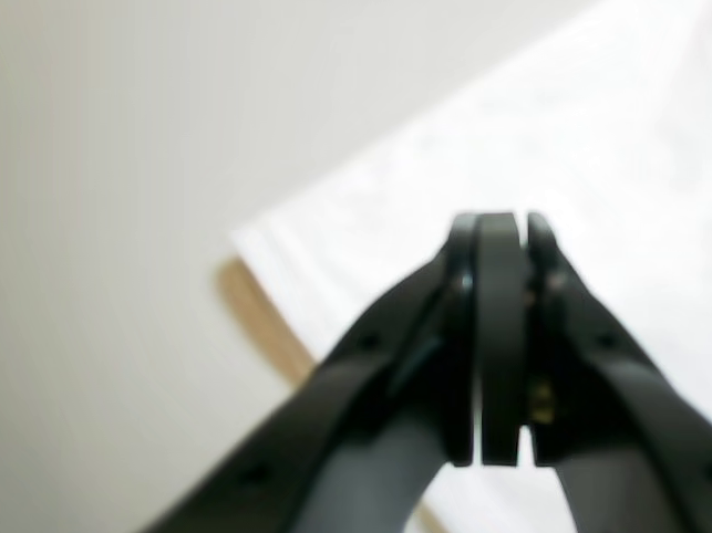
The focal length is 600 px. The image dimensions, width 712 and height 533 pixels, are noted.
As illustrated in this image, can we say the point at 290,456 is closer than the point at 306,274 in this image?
Yes

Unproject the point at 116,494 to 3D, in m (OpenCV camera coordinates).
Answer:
(-0.081, 0.081, 0.234)

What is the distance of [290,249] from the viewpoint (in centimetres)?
23.0

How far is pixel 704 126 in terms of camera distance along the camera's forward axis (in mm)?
201

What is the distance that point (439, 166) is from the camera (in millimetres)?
222

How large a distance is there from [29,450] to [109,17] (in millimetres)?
173

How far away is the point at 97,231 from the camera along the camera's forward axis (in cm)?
26.1

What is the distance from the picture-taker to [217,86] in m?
0.26

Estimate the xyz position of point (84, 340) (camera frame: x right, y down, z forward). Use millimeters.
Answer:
(-98, 28, 254)

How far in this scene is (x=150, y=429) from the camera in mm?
236

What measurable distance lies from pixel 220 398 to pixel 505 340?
157 mm

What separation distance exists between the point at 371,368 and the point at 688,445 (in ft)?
0.14

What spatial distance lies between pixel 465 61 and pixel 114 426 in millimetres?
186

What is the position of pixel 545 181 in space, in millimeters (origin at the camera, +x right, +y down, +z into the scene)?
(69, -31, 213)

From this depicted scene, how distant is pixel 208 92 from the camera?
0.26 meters

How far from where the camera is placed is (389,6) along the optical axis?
239mm

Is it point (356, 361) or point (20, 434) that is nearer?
point (356, 361)

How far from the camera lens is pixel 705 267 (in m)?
0.20

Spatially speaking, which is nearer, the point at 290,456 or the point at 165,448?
the point at 290,456

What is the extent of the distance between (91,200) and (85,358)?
0.06m
